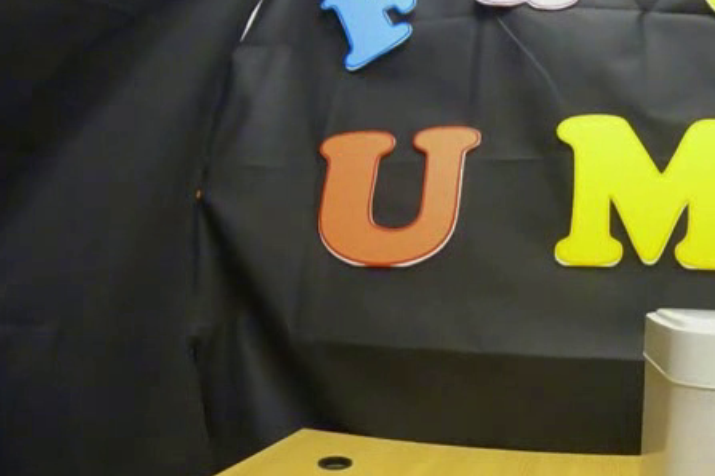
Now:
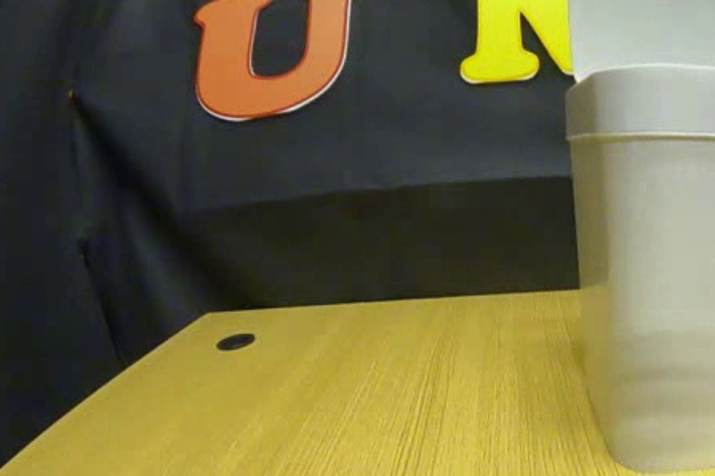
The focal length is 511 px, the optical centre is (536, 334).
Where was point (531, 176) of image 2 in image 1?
[608, 357]
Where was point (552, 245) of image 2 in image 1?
[621, 417]
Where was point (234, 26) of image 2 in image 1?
[357, 168]
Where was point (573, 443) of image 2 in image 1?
out of view
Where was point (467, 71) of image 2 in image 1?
[561, 252]
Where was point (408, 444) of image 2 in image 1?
out of view
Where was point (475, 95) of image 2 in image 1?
[566, 275]
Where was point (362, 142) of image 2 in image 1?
[466, 305]
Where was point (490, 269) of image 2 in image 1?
[563, 429]
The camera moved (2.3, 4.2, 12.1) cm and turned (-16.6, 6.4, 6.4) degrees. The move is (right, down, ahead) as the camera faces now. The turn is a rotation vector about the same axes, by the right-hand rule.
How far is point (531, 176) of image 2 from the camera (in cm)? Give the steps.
Match in image 1: (608, 357)
Lens distortion: too large to triangulate
Estimated depth ≈ 70.9 cm
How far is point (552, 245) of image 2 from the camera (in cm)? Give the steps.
Match in image 1: (621, 417)
Lens distortion: too large to triangulate
Estimated depth ≈ 74.2 cm
